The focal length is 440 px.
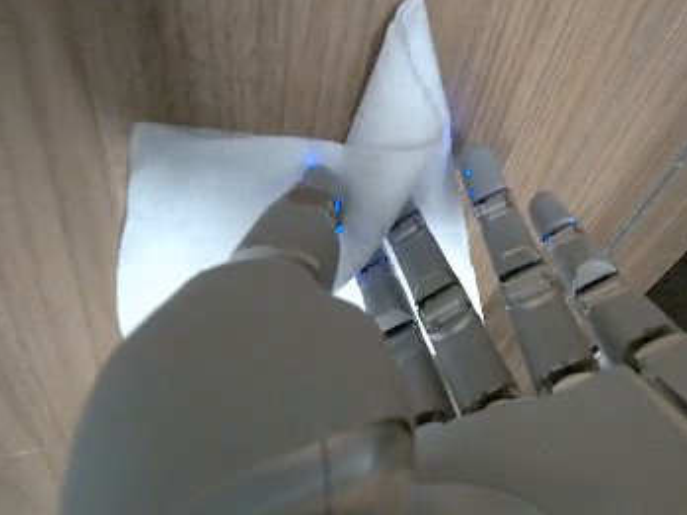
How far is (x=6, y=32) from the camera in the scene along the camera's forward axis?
0.088m

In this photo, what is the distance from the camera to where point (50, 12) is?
0.088m

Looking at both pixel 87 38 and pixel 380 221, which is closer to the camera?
pixel 87 38

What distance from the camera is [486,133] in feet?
0.462

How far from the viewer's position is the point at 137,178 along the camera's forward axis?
111 mm

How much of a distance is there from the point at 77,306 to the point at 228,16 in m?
0.079

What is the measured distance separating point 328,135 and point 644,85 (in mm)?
129

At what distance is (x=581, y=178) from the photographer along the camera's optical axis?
0.179m

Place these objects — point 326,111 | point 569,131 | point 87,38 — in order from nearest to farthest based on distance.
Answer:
point 87,38 < point 326,111 < point 569,131

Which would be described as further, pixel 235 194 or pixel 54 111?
pixel 235 194

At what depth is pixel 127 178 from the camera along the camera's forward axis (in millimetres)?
112

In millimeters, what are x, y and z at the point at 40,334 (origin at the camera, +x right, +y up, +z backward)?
(-75, -19, -130)

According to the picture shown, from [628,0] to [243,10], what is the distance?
4.55 inches

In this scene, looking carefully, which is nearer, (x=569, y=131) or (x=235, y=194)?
(x=235, y=194)

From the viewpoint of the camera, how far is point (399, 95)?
0.114m

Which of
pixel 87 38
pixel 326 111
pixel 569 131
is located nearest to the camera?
pixel 87 38

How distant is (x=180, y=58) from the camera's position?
9.8 centimetres

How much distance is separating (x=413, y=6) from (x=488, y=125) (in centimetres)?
4.8

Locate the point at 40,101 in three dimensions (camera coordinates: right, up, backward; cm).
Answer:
(-5.4, 2.6, -9.6)

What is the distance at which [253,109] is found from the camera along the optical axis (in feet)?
0.361

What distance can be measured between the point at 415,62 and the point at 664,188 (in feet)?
0.616

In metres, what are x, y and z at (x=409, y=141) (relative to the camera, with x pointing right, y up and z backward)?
(0.018, 0.028, -0.117)

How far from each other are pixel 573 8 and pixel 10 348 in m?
0.174
